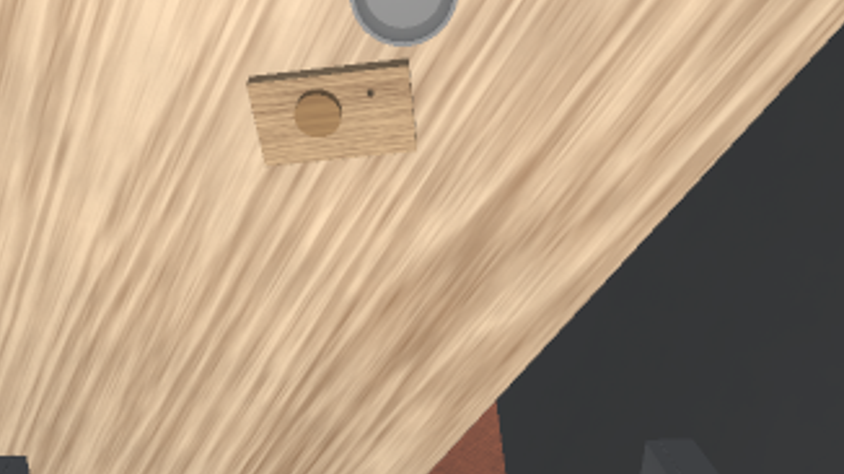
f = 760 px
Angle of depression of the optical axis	56°
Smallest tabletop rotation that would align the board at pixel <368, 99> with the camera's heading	87°
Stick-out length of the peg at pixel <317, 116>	0.8 centimetres
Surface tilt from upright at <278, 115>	90°
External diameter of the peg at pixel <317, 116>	2.7 centimetres
